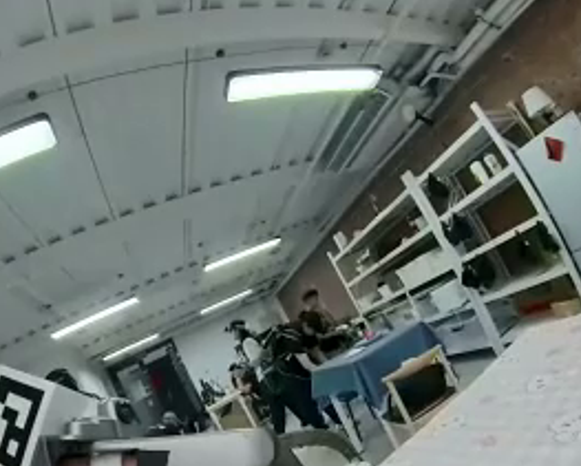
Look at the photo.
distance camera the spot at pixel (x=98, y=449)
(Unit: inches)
5.7
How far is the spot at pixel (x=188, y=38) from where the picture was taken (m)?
1.743
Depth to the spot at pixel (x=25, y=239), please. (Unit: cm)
256.9
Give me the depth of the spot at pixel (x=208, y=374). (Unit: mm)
4652
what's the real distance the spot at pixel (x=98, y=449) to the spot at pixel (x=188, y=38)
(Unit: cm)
203.0
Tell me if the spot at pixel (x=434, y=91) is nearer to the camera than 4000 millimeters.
yes
